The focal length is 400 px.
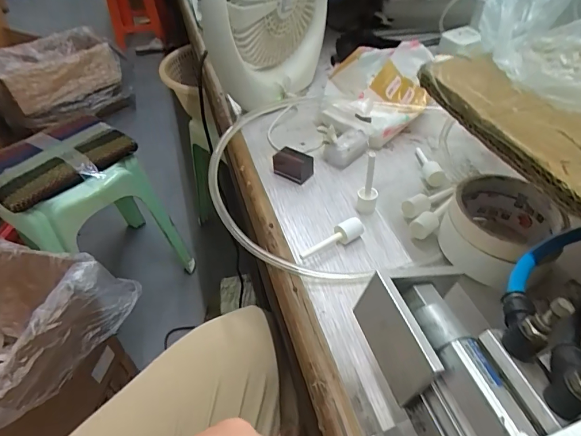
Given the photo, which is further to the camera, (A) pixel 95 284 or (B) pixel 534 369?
(A) pixel 95 284

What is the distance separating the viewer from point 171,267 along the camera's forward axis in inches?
53.52

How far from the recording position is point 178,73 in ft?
3.674

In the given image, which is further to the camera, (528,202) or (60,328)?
(60,328)

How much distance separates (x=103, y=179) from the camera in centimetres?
91.2

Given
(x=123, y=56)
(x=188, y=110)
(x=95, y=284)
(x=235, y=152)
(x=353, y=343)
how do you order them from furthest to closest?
(x=123, y=56) → (x=188, y=110) → (x=95, y=284) → (x=235, y=152) → (x=353, y=343)

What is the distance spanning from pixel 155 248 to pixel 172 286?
0.175 meters

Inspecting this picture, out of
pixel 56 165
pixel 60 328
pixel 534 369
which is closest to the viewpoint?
pixel 534 369

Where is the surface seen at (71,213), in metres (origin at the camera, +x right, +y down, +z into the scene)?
(-0.483, -0.011, 0.878)

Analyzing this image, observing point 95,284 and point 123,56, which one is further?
point 123,56

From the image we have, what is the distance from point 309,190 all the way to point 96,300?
0.485 m

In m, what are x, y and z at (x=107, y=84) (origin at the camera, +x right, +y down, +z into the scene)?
(-0.840, -0.613, 1.831)

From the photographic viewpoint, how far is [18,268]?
73.1 centimetres

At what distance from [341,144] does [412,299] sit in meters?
0.243

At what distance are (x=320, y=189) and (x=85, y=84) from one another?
1.742 metres

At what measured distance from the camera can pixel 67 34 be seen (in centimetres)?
181.8

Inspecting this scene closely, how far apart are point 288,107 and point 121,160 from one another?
0.620 metres

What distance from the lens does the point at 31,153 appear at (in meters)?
0.965

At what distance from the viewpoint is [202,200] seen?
134.7 cm

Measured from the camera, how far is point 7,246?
74.2 cm

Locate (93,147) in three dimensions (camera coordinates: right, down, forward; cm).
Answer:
(-46.3, -16.6, 93.5)

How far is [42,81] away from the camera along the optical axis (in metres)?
1.770

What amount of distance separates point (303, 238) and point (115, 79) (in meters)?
1.797
